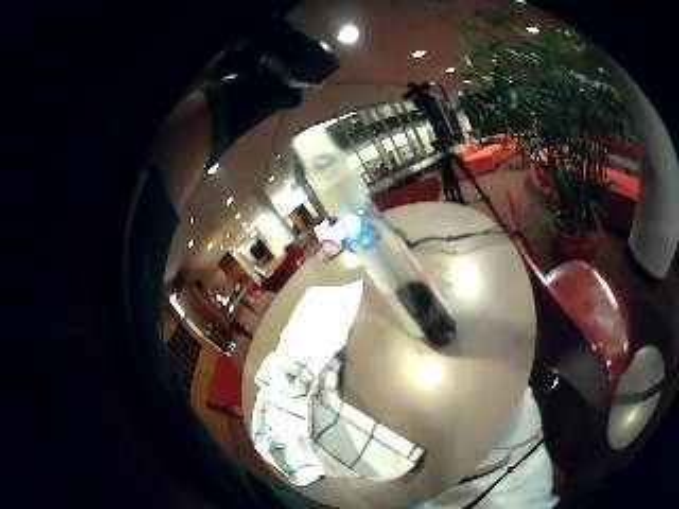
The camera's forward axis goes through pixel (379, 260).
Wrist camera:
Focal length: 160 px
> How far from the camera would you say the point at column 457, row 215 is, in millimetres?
~369 mm.
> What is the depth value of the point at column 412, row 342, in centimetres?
~19.3 cm.
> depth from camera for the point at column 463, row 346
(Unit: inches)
~6.0 in.
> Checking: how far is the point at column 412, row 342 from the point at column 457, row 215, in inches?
~12.6 in.
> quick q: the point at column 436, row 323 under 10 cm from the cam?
No.
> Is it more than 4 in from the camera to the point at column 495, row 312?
Yes.
